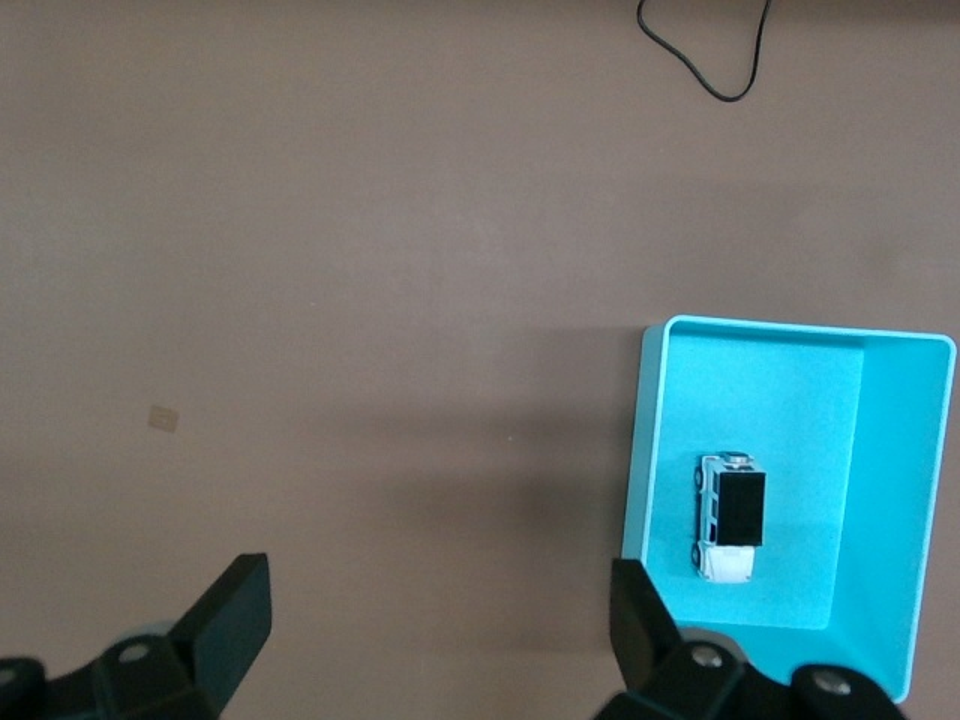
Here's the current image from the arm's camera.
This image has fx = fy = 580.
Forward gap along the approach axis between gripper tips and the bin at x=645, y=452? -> 13.7in more.
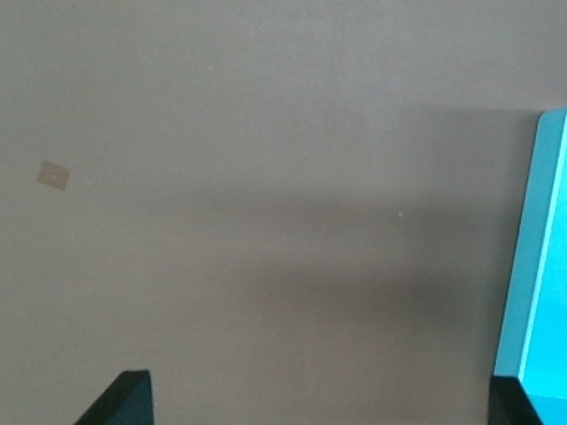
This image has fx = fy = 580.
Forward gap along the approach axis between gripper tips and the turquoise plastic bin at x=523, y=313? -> 13.8in more.
